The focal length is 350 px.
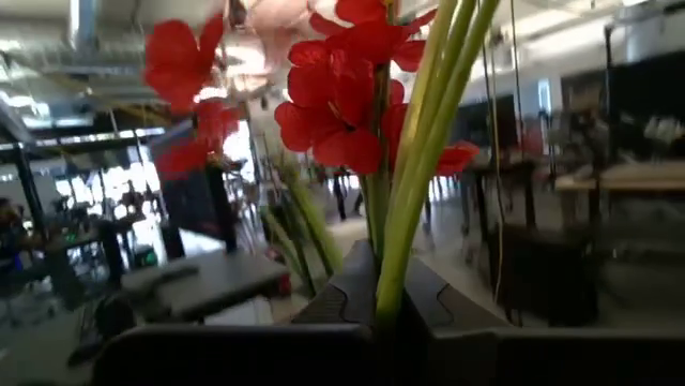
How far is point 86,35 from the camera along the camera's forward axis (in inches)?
129.78

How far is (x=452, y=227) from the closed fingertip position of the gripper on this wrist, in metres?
4.177

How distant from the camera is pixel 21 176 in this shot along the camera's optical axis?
3.474m

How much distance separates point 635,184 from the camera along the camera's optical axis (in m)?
2.017

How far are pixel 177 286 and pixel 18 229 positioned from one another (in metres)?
3.411

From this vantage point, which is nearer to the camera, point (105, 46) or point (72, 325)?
point (72, 325)

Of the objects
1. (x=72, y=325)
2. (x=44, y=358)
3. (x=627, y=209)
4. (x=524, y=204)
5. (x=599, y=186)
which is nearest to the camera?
(x=44, y=358)

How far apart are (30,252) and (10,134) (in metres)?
1.299

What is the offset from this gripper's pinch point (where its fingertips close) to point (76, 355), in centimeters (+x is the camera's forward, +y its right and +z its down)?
(78.6, -71.3, 40.1)

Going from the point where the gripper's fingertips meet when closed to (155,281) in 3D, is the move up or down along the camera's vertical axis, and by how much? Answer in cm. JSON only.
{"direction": "down", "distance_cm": 28.6}

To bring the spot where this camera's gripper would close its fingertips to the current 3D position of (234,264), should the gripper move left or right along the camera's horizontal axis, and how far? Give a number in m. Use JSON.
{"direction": "left", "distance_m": 0.415}

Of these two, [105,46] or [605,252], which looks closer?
[605,252]

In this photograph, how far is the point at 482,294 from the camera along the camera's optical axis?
271.9 centimetres

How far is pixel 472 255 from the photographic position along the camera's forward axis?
331.8 centimetres

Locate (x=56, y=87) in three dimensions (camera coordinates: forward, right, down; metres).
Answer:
(3.762, -3.173, -1.167)

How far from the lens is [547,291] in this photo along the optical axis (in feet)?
7.123

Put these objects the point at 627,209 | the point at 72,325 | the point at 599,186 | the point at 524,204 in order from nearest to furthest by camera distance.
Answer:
the point at 72,325 → the point at 599,186 → the point at 627,209 → the point at 524,204

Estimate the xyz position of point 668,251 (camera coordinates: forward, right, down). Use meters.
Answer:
(2.289, 2.143, 0.380)

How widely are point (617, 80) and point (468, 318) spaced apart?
338.4 centimetres

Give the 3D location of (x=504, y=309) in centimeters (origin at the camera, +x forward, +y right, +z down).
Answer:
(240.6, 110.4, 80.0)

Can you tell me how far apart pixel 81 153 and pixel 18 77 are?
95.6cm

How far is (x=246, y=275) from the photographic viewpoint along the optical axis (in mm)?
1130

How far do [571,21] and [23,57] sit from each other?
16.595ft

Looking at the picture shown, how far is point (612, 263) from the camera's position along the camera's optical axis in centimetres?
243.4

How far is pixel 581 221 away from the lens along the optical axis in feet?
8.147

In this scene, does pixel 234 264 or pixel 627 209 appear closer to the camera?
pixel 234 264

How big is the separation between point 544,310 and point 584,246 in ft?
1.613
